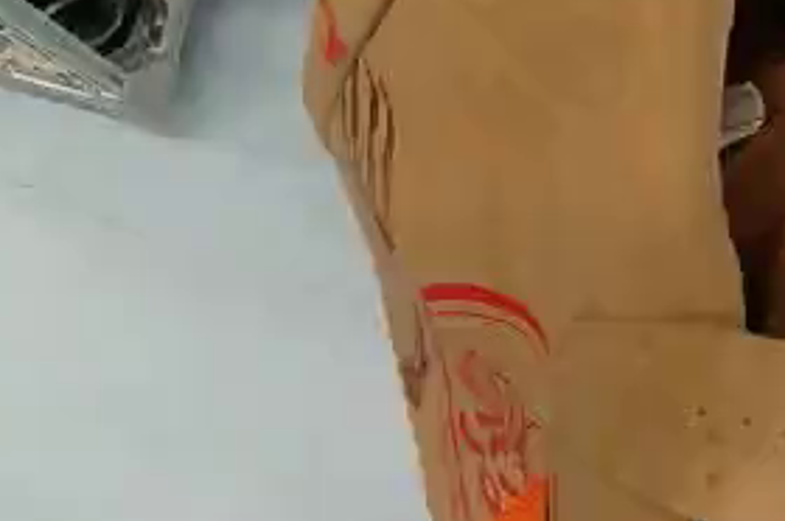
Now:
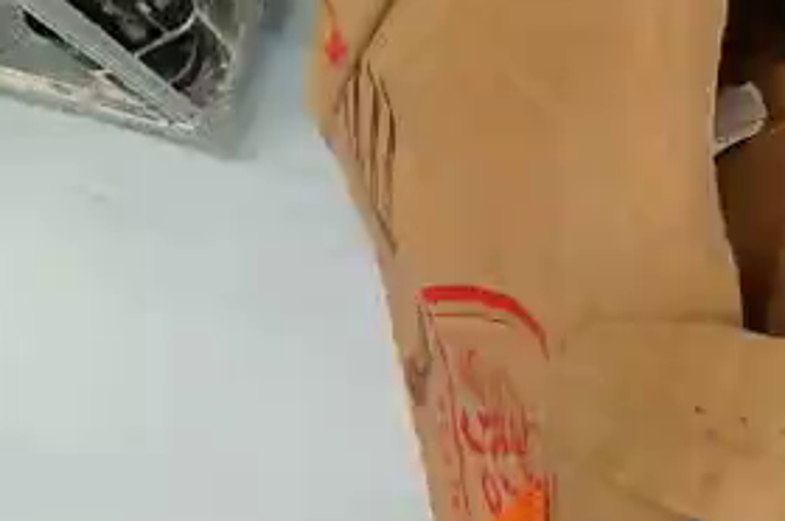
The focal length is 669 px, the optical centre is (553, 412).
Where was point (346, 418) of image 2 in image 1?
[312, 439]
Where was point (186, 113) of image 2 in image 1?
[112, 80]
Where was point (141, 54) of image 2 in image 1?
[54, 9]
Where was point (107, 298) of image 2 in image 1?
[36, 299]
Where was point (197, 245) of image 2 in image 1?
[138, 237]
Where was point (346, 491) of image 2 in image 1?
out of view
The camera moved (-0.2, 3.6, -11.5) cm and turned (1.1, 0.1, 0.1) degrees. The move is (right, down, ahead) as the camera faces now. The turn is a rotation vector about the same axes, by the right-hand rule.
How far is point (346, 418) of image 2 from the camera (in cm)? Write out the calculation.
In image 1: (312, 439)
Lens distortion: small
With the camera's turn undone = (312, 439) rotated by (-1.1, -0.1, -0.1) degrees = (311, 452)
Disparity in x = 311 - 346 = -35 px
Pixels from centre = 311 - 553 = -242 px
Depth = (focal length * move right - pixels from centre * move ahead) / disparity = (669 * (-0.2) - (-242) * (-11.5)) / (-35) = (-133.8 - 2783) / (-35) = -2916.8 / (-35) = 83.3 cm
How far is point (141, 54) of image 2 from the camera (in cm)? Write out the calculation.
In image 1: (54, 9)
Lens distortion: too large to triangulate
Estimated depth ≈ 69.4 cm
